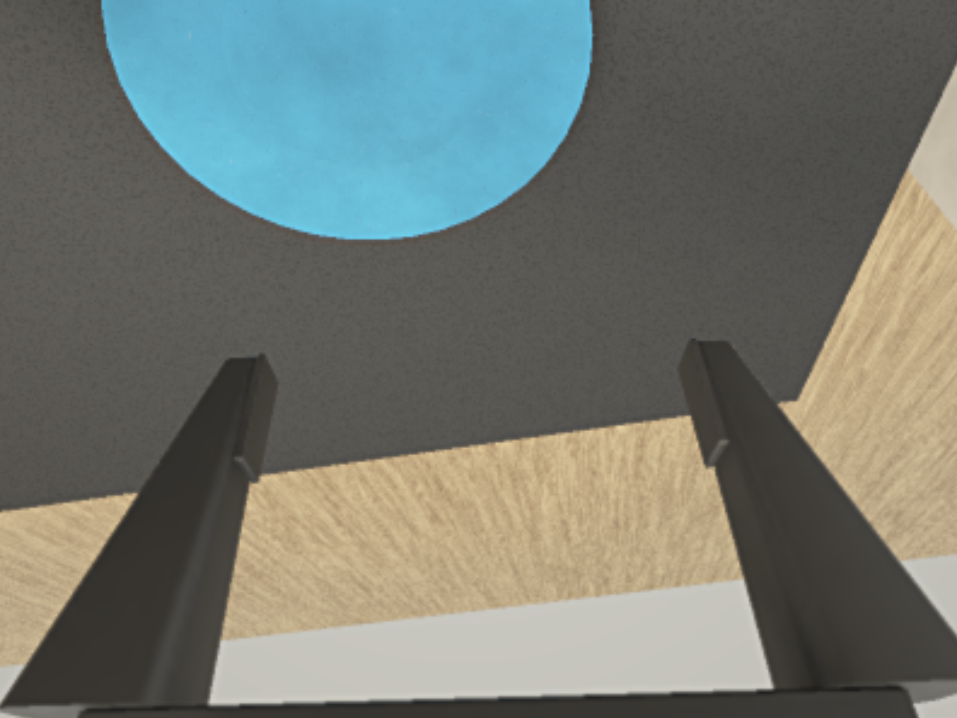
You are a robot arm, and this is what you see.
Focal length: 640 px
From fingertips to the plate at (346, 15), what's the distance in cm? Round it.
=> Distance from the claw tips to the plate is estimated at 28 centimetres.
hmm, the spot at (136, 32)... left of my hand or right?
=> The spot at (136, 32) lies to the gripper's left.
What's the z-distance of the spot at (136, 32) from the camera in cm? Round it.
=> The picture puts the spot at (136, 32) at a depth of 33 centimetres.
